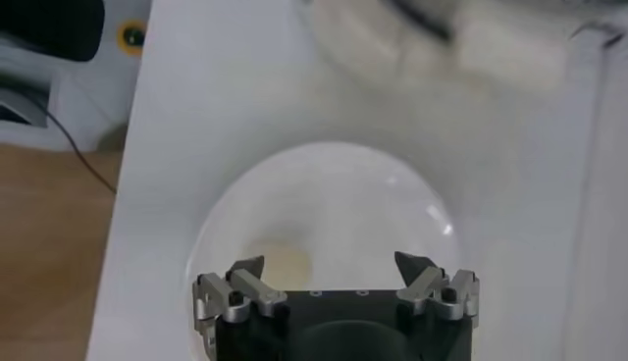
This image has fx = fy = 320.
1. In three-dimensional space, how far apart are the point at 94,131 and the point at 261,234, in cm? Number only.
71.8
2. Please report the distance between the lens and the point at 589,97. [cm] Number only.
45.8
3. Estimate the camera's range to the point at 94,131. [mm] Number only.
821
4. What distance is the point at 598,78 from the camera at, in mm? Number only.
460
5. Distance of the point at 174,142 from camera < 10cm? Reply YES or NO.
NO
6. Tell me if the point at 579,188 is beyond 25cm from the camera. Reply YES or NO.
YES
